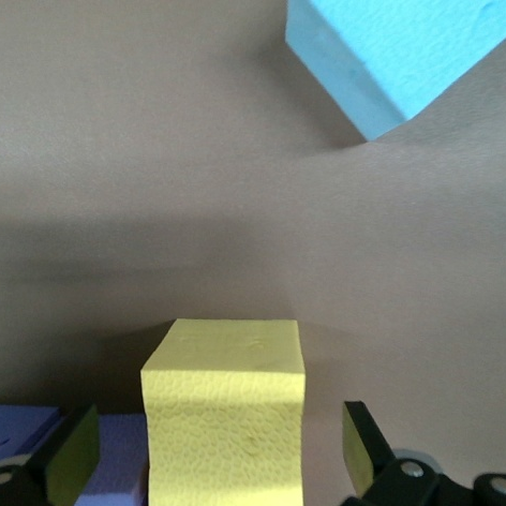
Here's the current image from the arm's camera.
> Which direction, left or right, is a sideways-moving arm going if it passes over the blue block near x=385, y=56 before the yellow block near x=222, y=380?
left
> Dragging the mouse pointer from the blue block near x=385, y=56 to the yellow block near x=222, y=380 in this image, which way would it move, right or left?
left
